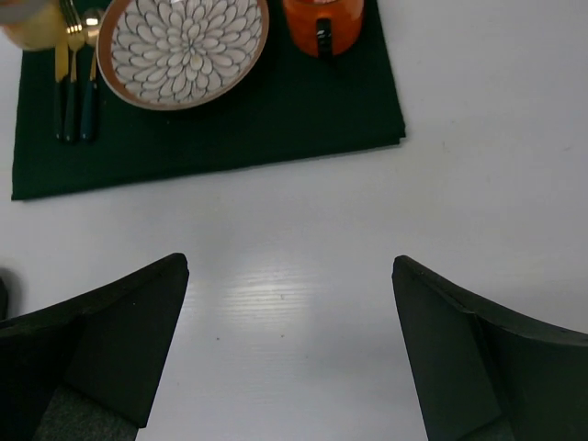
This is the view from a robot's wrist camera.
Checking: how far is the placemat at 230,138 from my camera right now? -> Looks like 403 mm.
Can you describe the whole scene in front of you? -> I see a white surface with a dark green mat near the top of my view. On the mat are a round patterned dish, some cutlery to its left and an orange mug to its right, and a blurry pale yellow object is at the top left. The two dark fingers of my gripper are open at the bottom of the view.
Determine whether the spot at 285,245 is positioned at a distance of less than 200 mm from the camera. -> no
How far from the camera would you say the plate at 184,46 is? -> Looks like 434 mm.
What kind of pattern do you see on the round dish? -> It has a pattern of pale petal shapes radiating out from the center, like a flower.
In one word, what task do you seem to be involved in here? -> Table-setting
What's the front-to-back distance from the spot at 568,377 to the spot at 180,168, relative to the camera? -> Roughly 353 mm farther from the camera.
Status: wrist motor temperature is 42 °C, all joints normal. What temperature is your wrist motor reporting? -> My wrist motor is reporting 42 °C.
